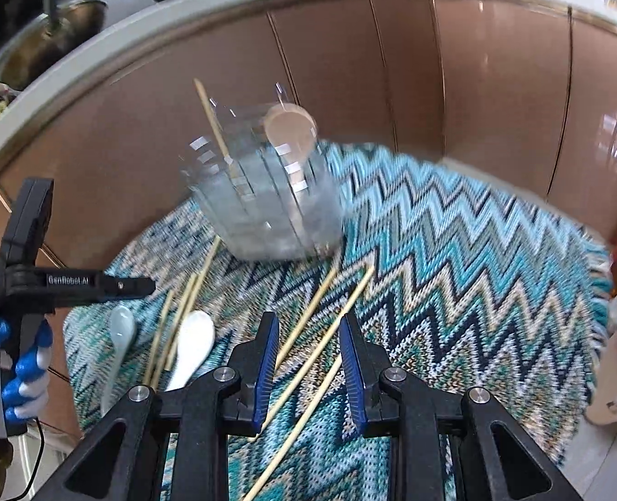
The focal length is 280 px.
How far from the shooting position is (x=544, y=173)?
648mm

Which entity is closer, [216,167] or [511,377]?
[511,377]

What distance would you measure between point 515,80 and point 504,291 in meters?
0.761

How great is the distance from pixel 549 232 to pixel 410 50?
0.673 metres

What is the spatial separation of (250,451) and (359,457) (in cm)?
8.6

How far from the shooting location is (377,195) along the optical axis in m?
0.347

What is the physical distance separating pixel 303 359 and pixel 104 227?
0.416 m

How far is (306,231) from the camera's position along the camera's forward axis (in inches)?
10.79

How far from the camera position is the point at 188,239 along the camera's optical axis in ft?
1.277

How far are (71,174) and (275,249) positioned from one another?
1.202 feet

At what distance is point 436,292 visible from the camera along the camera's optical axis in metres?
0.236

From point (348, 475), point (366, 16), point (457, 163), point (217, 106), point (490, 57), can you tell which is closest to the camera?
point (348, 475)

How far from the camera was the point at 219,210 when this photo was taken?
0.266 m

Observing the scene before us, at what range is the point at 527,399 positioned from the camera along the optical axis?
142 mm

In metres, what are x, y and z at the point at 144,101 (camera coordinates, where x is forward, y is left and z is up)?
(0.347, 0.261, 0.236)

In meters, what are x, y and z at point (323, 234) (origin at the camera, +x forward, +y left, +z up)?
(0.284, -0.015, 0.016)

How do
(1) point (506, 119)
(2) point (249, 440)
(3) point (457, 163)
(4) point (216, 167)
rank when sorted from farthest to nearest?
1. (3) point (457, 163)
2. (1) point (506, 119)
3. (4) point (216, 167)
4. (2) point (249, 440)

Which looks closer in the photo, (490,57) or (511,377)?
(511,377)

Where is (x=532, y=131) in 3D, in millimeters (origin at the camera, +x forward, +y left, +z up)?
(606, -688, 365)

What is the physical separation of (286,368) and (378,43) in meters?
0.722

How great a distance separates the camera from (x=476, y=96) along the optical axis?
0.697 meters

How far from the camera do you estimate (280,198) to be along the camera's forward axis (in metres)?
0.244

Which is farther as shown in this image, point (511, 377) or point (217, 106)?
point (217, 106)
